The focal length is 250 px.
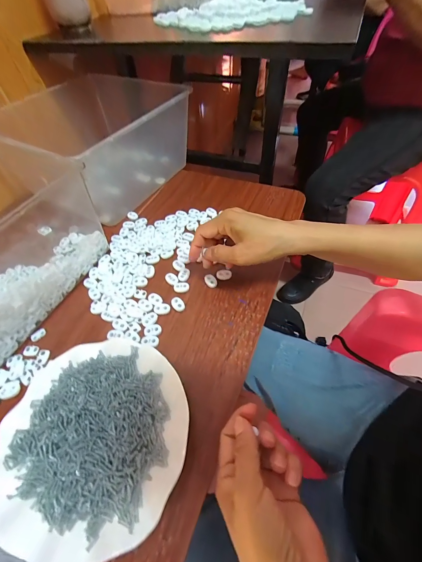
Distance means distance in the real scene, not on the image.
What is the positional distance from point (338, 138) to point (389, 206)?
44.4 centimetres

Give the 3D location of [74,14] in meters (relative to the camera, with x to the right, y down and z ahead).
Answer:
(-0.261, -0.511, 0.486)

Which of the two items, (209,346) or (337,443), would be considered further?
(337,443)

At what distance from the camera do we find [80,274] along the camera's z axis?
0.392 m

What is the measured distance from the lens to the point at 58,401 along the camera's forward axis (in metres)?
0.273

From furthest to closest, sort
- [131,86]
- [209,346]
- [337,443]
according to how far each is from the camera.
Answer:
[131,86]
[337,443]
[209,346]

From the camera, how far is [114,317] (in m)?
0.347

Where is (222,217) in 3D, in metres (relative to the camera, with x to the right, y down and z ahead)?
(0.014, -0.077, 0.303)

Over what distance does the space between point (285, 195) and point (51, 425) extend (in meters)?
0.496

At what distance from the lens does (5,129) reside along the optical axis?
1.683ft

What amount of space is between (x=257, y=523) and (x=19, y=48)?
2.657 feet

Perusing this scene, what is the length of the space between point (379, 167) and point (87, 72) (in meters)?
0.694

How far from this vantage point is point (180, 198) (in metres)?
0.507

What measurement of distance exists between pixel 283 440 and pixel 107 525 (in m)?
0.315

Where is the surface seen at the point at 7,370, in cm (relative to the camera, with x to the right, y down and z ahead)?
(-25.1, 11.1, 31.4)

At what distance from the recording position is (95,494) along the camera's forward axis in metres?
0.225

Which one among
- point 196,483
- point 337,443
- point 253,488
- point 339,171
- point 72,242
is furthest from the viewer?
point 339,171

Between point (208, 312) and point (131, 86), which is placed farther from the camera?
point (131, 86)

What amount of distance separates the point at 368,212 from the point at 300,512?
1.216 m

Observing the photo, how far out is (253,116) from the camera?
61.75 inches

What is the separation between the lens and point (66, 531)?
21.2 cm

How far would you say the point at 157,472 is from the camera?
9.10 inches

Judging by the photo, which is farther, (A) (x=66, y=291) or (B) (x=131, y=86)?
(B) (x=131, y=86)
